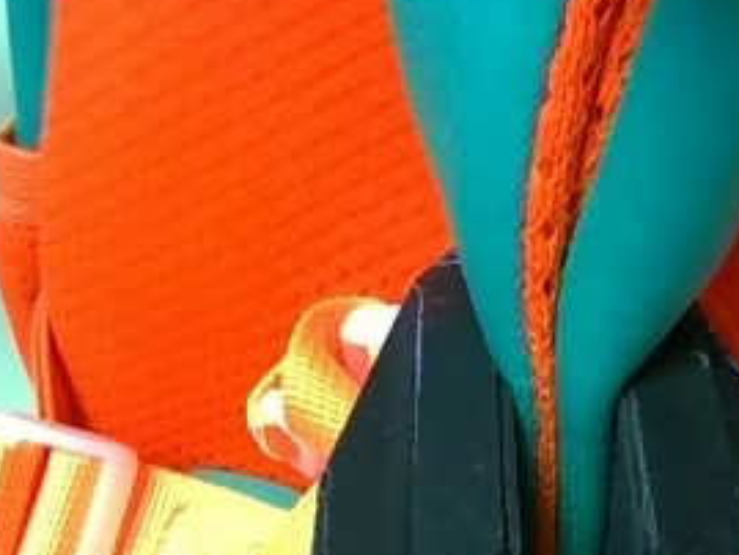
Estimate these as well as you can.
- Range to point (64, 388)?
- 0.171m
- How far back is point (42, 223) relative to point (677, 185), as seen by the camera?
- 0.080m
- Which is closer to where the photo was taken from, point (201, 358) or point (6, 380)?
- point (201, 358)
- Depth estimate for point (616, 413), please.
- 0.092m
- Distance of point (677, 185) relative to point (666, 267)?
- 0.008m
